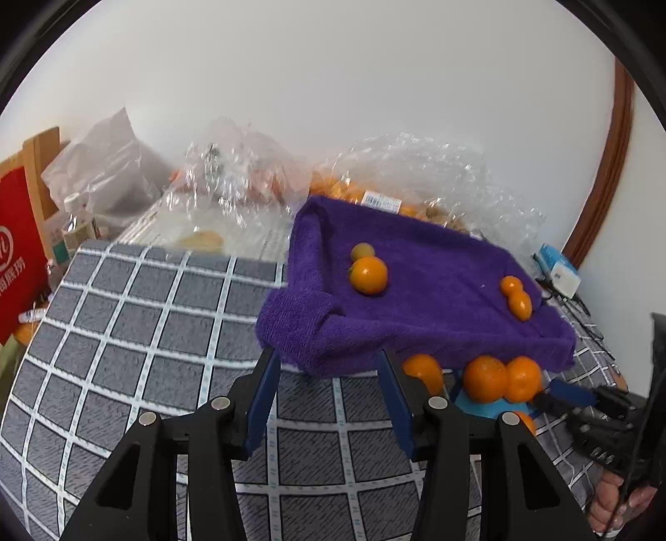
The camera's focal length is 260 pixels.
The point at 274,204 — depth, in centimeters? The depth is 28.1cm.
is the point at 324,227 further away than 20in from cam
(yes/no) No.
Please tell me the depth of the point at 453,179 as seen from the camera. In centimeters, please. Approximately 39.7cm.
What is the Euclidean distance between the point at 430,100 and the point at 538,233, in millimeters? It comes to 442mm.
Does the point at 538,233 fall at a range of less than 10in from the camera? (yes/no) No.
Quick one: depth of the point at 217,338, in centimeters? 16.2cm.
